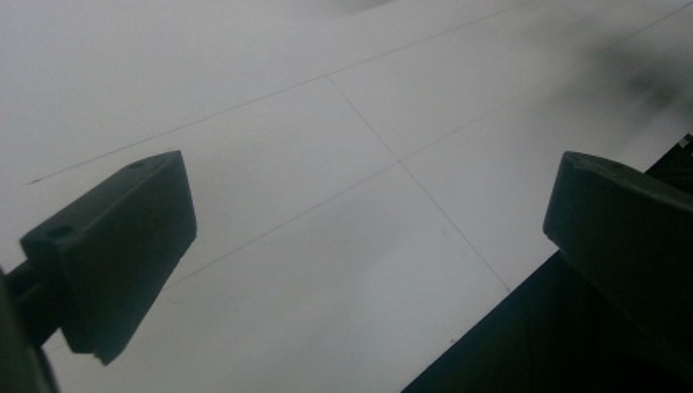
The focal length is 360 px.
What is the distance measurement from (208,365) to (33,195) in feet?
0.444

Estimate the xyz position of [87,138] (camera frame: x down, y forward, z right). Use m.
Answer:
(-0.036, 0.215, -0.159)

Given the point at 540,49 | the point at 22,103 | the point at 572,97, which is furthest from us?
the point at 540,49

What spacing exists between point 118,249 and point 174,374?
0.427 ft

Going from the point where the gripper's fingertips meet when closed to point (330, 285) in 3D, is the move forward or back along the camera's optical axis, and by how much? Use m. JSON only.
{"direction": "forward", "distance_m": 0.088}

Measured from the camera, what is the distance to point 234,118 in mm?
241

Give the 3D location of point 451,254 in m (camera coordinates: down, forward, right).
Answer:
(0.036, 0.218, 0.065)

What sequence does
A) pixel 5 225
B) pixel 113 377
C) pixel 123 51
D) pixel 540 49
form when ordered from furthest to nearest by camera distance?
1. pixel 540 49
2. pixel 123 51
3. pixel 5 225
4. pixel 113 377

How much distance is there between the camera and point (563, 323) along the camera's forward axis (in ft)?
0.685

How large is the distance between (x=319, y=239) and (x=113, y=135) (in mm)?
145

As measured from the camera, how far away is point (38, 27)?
0.252 metres

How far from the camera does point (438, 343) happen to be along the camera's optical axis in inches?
7.52

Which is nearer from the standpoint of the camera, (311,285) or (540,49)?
(311,285)

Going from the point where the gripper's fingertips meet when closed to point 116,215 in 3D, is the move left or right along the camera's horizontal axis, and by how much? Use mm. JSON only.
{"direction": "left", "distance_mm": 45}

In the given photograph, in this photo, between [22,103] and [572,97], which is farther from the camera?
[572,97]

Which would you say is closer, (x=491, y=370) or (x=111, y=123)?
(x=491, y=370)

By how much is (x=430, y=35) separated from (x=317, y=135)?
0.537 ft

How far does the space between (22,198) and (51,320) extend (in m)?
0.189

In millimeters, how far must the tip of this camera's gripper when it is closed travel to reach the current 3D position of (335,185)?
121

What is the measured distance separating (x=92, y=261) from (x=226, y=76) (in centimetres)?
23.0

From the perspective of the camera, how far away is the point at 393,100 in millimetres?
276

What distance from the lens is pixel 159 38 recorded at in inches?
10.50

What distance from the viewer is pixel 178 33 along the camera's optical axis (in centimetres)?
27.3

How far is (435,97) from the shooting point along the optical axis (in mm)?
285

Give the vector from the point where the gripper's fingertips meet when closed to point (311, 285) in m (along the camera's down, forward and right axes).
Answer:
(0.053, 0.087, -0.024)

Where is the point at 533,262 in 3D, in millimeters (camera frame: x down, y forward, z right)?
(42, 226, 119)

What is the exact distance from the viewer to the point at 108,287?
0.061 m
